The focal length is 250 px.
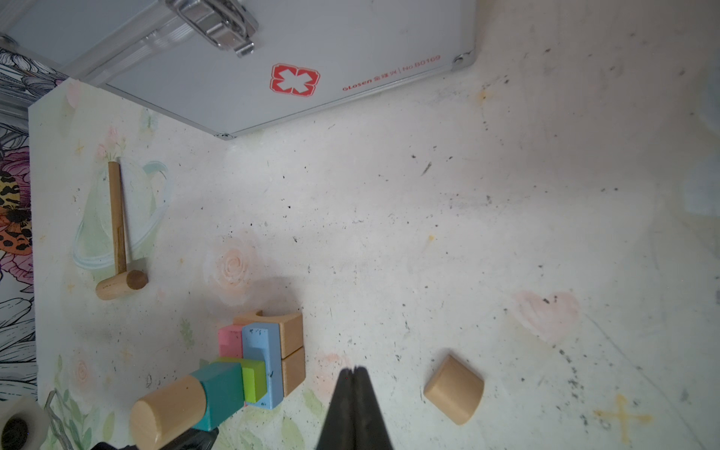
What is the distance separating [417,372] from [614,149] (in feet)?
0.624

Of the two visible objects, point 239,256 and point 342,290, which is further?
point 239,256

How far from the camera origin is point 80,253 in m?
0.416

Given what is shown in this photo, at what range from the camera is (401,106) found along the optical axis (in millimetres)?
204

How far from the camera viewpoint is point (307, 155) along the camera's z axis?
9.45 inches

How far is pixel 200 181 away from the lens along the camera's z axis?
0.984ft

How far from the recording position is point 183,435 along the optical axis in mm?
183

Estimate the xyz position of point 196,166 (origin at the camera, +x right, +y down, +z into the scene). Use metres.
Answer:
(-0.187, -0.081, 0.302)

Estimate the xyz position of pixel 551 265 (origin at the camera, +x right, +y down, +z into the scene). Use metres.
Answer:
(0.130, 0.016, 0.165)

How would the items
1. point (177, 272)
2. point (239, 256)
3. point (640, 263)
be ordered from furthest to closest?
1. point (177, 272)
2. point (239, 256)
3. point (640, 263)

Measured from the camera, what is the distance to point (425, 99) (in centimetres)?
19.7

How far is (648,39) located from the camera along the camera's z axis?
0.147 m

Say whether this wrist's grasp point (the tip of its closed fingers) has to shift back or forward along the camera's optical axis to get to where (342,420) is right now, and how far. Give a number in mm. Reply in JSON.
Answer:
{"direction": "back", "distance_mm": 26}

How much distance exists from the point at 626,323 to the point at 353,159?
210mm

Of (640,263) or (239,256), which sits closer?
(640,263)

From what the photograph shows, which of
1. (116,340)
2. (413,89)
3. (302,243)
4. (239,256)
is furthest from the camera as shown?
(116,340)

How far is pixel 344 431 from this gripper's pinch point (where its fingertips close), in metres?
0.029

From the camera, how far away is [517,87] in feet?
0.566

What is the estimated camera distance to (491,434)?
17.9 centimetres

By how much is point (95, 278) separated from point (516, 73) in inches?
23.15

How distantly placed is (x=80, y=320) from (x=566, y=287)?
648mm

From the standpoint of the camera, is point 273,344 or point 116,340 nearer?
point 273,344

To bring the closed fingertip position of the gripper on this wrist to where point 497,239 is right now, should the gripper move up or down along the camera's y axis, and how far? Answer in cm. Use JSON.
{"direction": "up", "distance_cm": 5.0}

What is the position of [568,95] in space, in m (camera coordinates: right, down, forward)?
(0.138, -0.086, 0.162)

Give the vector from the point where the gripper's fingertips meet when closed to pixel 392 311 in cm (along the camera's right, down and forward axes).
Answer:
(3.3, 0.6, 11.3)

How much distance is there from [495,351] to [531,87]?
171 millimetres

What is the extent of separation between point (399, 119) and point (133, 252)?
1.289ft
